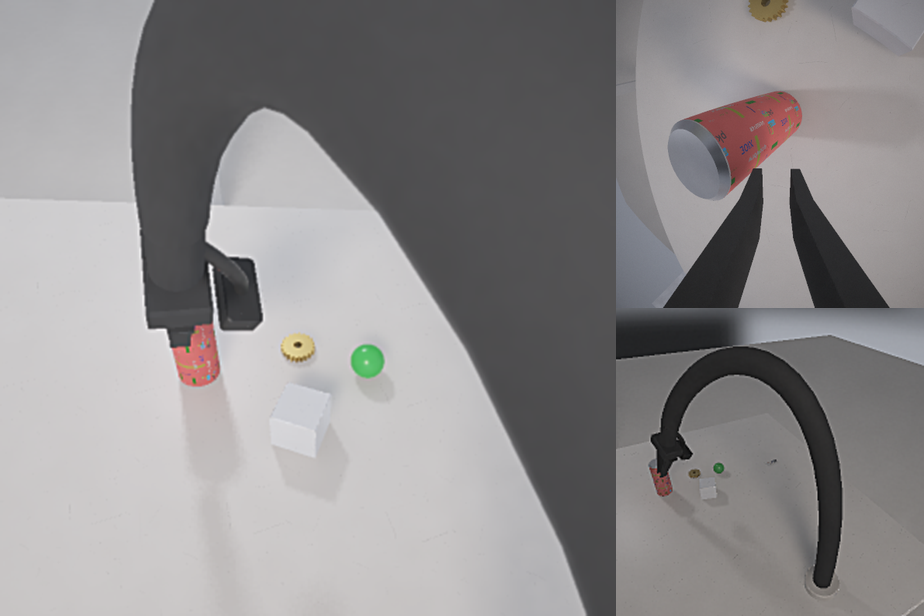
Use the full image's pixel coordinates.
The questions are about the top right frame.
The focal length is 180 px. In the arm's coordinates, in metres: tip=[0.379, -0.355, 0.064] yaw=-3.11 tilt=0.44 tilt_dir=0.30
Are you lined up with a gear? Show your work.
Gear: pixel (773, 8)
Where the gripper would land: (821, 126)
Offset right in the picture ≈ -0.054 m
Offset up in the picture ≈ 0.128 m
Picture right, in the arm's axes = (cos(yaw), sin(yaw)) = (cos(-3.11), sin(-3.11)) = (-1.000, -0.032)
Picture up, in the arm's axes = (-sin(yaw), cos(yaw)) = (0.032, -1.000)
Move = offset right · picture right + offset up · picture up = -0.054 · (-1.000, -0.032) + 0.128 · (0.032, -1.000) = (0.058, -0.126) m
New position = tip + move = (0.379, -0.355) + (0.058, -0.126) = (0.437, -0.481) m
Distance to move = √(0.058² + (-0.126)²) = 0.139 m
Lined up (within 0.02 m)? 0.139 ≥ 0.02, so no
